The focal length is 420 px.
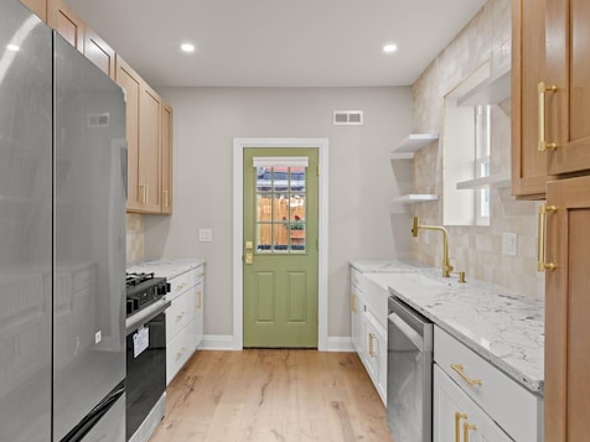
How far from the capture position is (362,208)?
165 inches

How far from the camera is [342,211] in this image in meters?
4.18

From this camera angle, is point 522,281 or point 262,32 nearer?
point 522,281

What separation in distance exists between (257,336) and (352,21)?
2.94 meters

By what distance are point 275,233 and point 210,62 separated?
1.70 metres

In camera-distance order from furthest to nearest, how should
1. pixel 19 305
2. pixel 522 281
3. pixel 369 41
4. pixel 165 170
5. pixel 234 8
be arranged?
pixel 165 170, pixel 369 41, pixel 234 8, pixel 522 281, pixel 19 305

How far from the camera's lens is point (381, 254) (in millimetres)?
4183

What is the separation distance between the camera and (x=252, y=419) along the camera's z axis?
8.76 ft

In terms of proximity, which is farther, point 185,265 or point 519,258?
point 185,265

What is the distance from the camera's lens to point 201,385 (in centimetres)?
322

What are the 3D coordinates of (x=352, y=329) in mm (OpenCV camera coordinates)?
(557, 1066, 4058)

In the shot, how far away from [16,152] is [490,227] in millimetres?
2550

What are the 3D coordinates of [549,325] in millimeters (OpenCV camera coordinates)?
(518, 213, 864)

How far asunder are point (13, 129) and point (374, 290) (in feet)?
8.23

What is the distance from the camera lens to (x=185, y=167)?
13.7 ft

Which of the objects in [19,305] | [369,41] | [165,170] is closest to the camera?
[19,305]

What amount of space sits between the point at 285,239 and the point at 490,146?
2.13 m

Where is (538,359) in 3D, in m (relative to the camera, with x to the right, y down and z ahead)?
(0.65, 0.37, 1.13)

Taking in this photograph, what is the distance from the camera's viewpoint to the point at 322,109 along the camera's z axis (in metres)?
4.19

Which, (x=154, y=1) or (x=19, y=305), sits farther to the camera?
(x=154, y=1)

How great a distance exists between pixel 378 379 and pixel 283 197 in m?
2.04

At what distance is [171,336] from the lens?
299cm

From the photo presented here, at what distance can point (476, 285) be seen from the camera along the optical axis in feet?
8.52
